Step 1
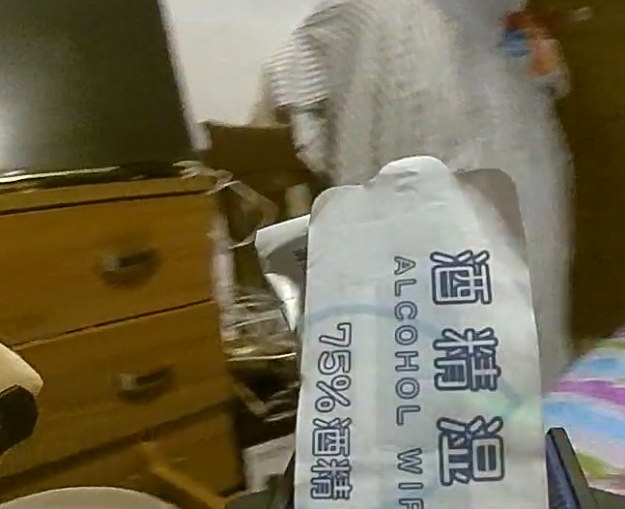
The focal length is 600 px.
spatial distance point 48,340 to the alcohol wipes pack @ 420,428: 800 mm
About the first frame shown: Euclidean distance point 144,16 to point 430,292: 1292 mm
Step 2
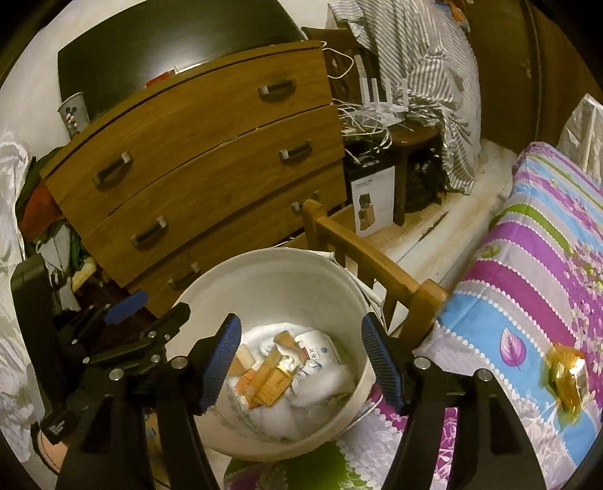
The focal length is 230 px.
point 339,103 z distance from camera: 824 mm
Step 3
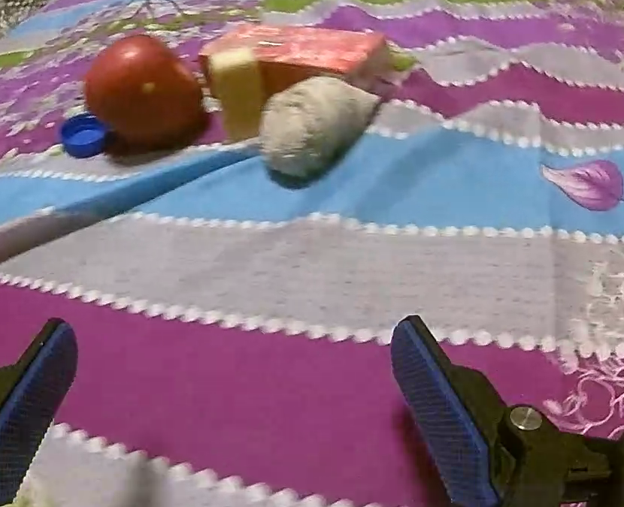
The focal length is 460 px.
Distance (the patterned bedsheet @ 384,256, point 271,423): 77 mm
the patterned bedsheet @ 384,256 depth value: 180 mm
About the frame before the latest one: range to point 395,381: 69 mm
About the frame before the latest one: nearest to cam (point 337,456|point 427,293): Point 337,456
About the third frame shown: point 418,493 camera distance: 119 mm
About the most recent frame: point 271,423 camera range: 140 mm
